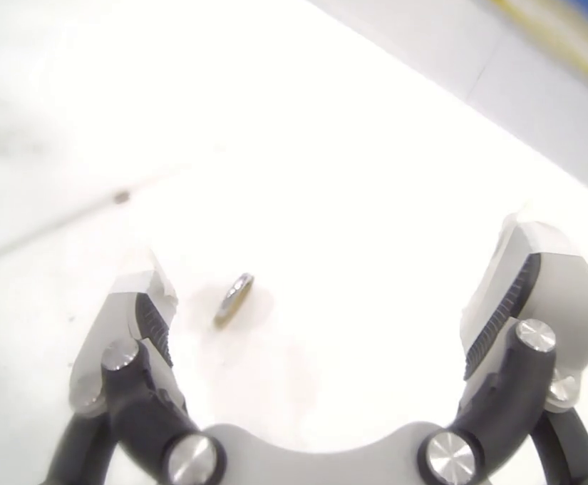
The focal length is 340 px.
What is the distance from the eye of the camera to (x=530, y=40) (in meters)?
1.503

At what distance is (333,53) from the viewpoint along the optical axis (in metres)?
0.412

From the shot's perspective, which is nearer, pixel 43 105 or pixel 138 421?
pixel 138 421

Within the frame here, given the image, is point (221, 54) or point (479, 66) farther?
point (479, 66)

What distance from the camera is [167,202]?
0.321 metres

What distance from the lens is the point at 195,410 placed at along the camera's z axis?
0.272 meters

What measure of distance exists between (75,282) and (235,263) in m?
0.124

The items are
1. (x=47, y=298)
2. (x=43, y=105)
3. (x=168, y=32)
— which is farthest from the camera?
(x=168, y=32)

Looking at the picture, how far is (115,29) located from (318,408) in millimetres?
432

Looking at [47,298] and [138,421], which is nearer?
[138,421]

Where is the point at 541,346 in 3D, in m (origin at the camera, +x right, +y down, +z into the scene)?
(0.052, 0.022, 0.066)

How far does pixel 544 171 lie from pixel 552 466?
461 mm

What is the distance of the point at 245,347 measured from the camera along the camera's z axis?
29.3 centimetres

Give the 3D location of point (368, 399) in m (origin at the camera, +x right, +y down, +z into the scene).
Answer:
(0.064, 0.137, 0.294)

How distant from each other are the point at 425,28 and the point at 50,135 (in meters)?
1.589

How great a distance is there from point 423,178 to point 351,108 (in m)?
0.118

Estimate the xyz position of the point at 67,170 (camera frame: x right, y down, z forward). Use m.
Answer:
(-0.200, -0.064, 0.314)

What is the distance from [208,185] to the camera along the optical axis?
0.333 m

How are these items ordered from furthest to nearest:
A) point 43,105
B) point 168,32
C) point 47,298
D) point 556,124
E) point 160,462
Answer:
1. point 556,124
2. point 168,32
3. point 43,105
4. point 47,298
5. point 160,462

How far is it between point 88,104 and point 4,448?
290 mm

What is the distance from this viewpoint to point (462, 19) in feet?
4.792

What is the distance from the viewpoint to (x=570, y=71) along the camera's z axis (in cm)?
148.8

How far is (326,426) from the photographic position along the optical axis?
0.282m
